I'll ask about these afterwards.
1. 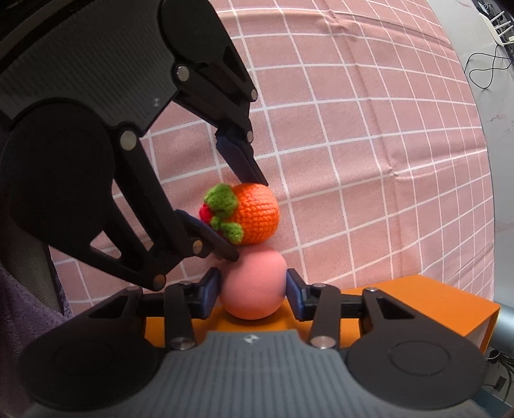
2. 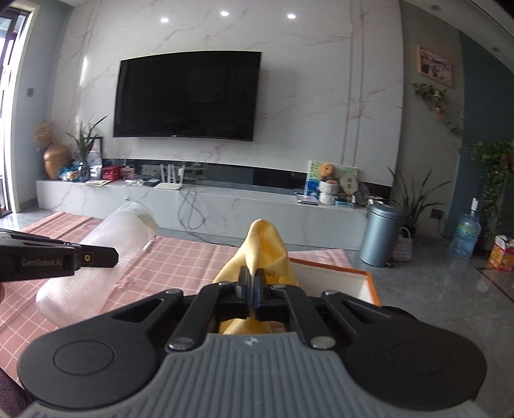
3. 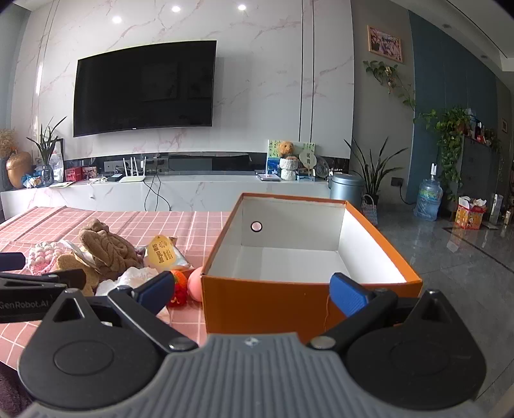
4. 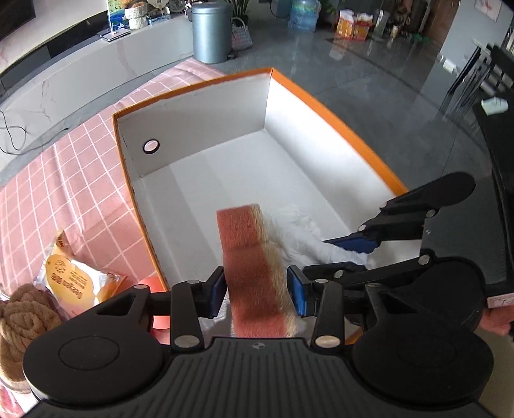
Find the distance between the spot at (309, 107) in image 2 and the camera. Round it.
65 in.
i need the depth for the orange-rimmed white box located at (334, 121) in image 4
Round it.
The camera is 9 in from the orange-rimmed white box located at (334, 121) in image 4.
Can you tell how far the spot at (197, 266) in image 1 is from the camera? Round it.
Close to 7 in.
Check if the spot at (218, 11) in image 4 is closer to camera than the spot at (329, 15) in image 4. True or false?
true
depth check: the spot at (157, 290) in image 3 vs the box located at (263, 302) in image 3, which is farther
It's the box located at (263, 302) in image 3.
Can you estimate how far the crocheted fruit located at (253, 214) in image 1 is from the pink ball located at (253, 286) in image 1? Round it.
About 2 in.
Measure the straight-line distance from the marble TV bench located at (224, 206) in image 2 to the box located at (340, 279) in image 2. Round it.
About 52 in apart.
